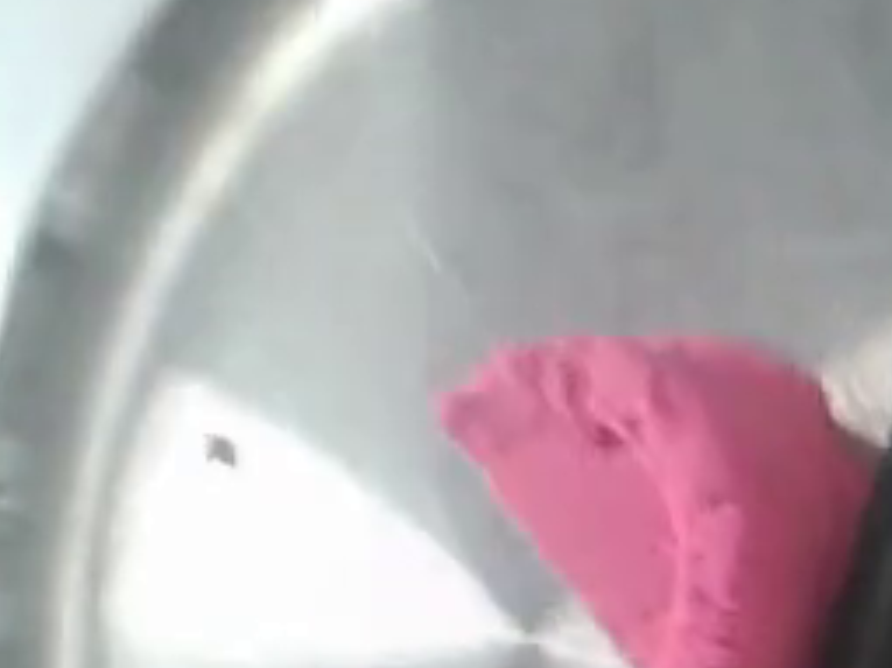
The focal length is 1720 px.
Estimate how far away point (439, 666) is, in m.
0.274
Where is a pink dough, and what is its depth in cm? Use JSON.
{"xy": [743, 529], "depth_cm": 21.7}
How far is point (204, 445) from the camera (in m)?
0.310
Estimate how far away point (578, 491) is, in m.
0.238
